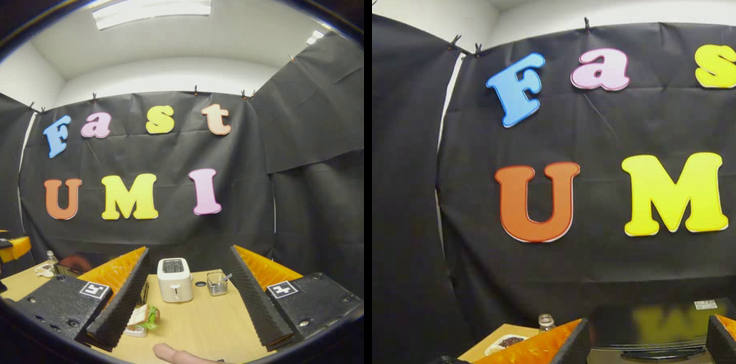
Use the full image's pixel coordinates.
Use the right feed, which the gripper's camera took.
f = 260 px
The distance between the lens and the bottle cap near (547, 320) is 42.5 centimetres.
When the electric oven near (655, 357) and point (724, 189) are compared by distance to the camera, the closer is the electric oven near (655, 357).
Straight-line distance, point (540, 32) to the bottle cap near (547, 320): 120.4 centimetres.
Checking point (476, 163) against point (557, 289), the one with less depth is point (557, 289).
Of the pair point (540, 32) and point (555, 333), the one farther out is point (540, 32).
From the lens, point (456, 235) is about 88.2 centimetres away.
